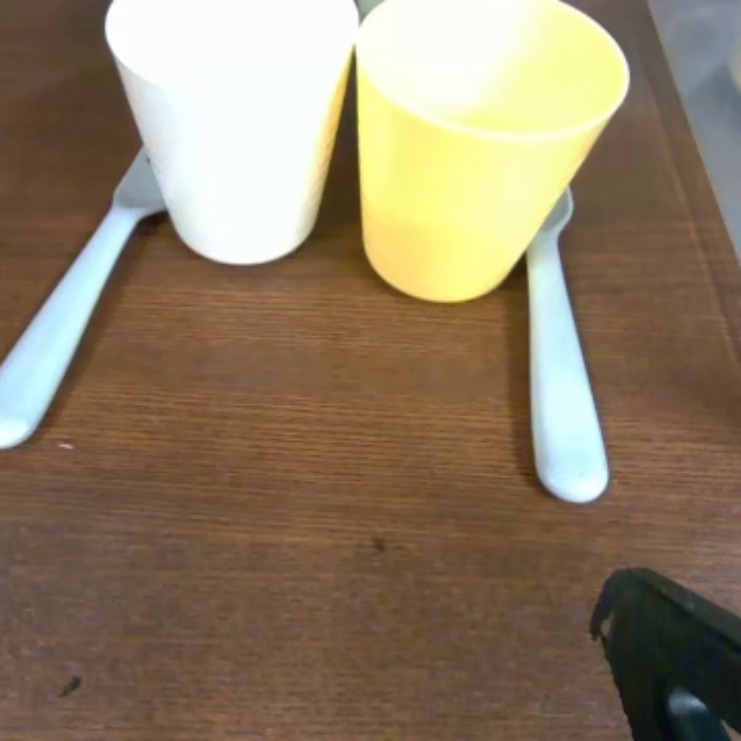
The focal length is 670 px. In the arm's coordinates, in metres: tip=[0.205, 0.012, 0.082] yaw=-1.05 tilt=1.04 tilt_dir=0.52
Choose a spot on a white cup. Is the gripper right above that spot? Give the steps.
White cup: pixel (223, 60)
Going straight down, the gripper lands at: (289, 703)
Gap right in the image ≈ -0.025 m
Gap up in the image ≈ 0.182 m
Image right, in the arm's axes = (cos(yaw), sin(yaw)) = (cos(-1.05), sin(-1.05)) = (0.498, -0.867)
Image up, in the arm's axes = (-sin(yaw), cos(yaw)) = (0.867, 0.498)
Move = gap right × image right + gap up × image up = -0.025 × (0.498, -0.867) + 0.182 × (0.867, 0.498) = (0.145, 0.112) m
Target = tip + move = (0.205, 0.012) + (0.145, 0.112) = (0.350, 0.124) m
Length of the move = √(0.145² + 0.112²) = 0.183 m
Lined up (within 0.02 m)? 0.183 ≥ 0.02, so no
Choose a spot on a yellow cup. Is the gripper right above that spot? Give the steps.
Yellow cup: pixel (492, 75)
Going straight down, the gripper lands at: (289, 703)
Gap right in the image ≈ 0.066 m
Gap up in the image ≈ 0.183 m
Image right, in the arm's axes = (cos(yaw), sin(yaw)) = (cos(-1.05), sin(-1.05)) = (0.498, -0.867)
Image up, in the arm's axes = (-sin(yaw), cos(yaw)) = (0.867, 0.498)
Move = gap right × image right + gap up × image up = 0.066 × (0.498, -0.867) + 0.183 × (0.867, 0.498) = (0.192, 0.034) m
Target = tip + move = (0.205, 0.012) + (0.192, 0.034) = (0.397, 0.046) m
Length of the move = √(0.192² + 0.034²) = 0.195 m
Lined up (within 0.02 m)? 0.195 ≥ 0.02, so no
